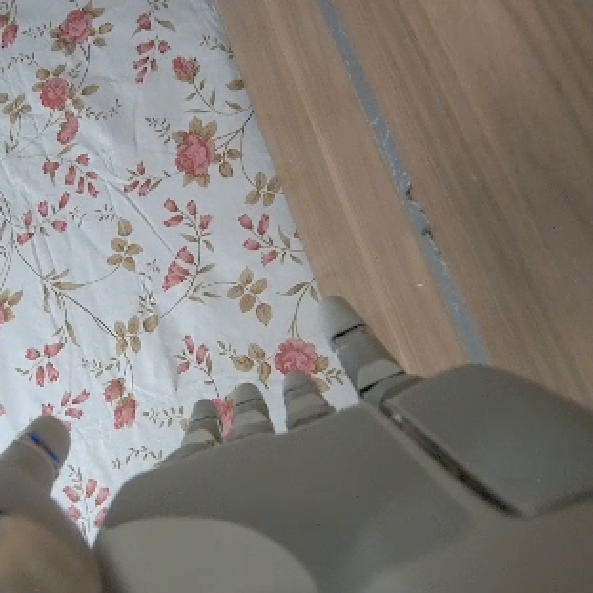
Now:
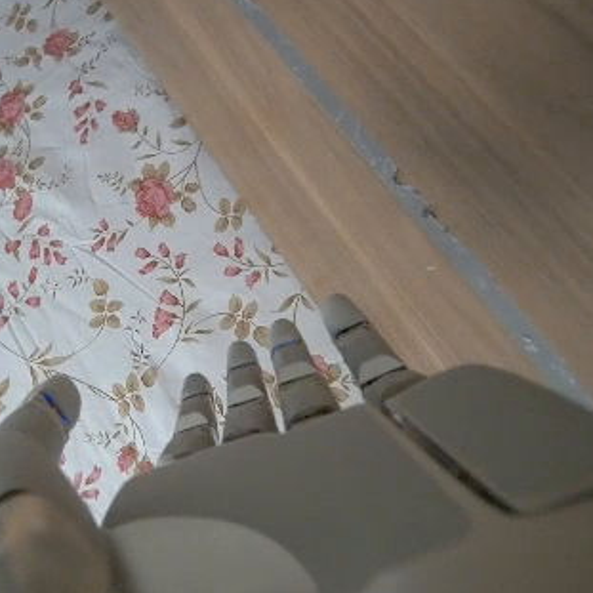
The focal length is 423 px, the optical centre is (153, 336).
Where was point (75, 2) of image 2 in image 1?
out of view
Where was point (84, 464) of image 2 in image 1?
[75, 386]
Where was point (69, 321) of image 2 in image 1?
[88, 252]
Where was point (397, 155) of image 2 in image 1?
[404, 170]
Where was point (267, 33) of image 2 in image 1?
[324, 24]
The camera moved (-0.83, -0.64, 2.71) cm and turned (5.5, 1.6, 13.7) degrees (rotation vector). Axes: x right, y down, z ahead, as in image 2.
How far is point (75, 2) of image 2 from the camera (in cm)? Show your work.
Same point in image 1: out of view, so can't triangulate
Depth by eye ≈ 57.2 cm
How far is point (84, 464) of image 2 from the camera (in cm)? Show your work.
Same point in image 1: (75, 386)
Lens distortion: small, but non-square pixels can throw off triangulation
Depth by eye ≈ 48.0 cm
